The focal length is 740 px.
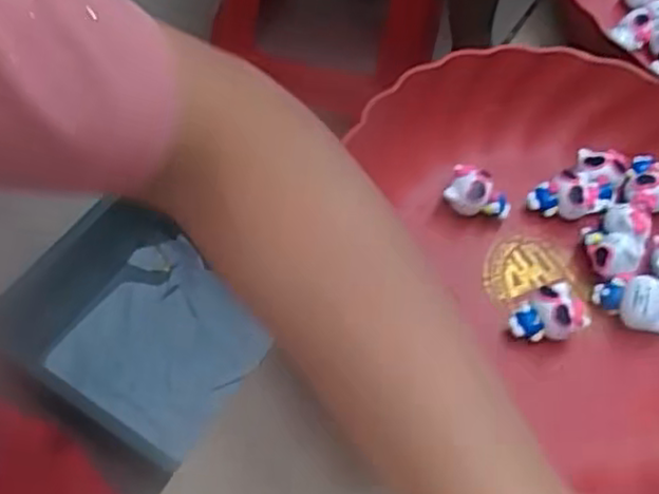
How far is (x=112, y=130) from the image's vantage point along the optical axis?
0.232 meters

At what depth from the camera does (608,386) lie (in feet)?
1.187

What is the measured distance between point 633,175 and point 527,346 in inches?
5.02

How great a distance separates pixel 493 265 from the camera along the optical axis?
1.286 ft

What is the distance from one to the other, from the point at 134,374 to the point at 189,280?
0.175 m

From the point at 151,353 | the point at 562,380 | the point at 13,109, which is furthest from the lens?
the point at 151,353

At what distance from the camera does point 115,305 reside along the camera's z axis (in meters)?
1.138

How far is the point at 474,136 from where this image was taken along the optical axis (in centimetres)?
42.1

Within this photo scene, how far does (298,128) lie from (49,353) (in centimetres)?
89.6

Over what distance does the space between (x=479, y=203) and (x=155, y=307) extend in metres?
0.841

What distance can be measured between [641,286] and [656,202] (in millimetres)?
63

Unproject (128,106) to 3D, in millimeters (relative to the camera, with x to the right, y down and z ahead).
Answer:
(-64, -45, 232)

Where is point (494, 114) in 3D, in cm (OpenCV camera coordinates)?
(9.2, -7.4, 42.1)

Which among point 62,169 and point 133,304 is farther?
point 133,304

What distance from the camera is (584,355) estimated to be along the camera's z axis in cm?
36.9

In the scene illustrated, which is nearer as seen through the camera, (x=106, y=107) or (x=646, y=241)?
(x=106, y=107)

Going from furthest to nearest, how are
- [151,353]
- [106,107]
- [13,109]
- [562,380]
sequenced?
1. [151,353]
2. [562,380]
3. [106,107]
4. [13,109]

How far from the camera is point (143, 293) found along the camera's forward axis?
3.781 ft

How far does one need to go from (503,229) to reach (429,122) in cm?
7.0

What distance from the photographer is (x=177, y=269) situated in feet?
3.836

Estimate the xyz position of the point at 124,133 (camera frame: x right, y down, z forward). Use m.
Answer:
(-0.066, -0.036, 0.234)

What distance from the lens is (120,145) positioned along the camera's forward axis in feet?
0.773

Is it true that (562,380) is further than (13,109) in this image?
Yes
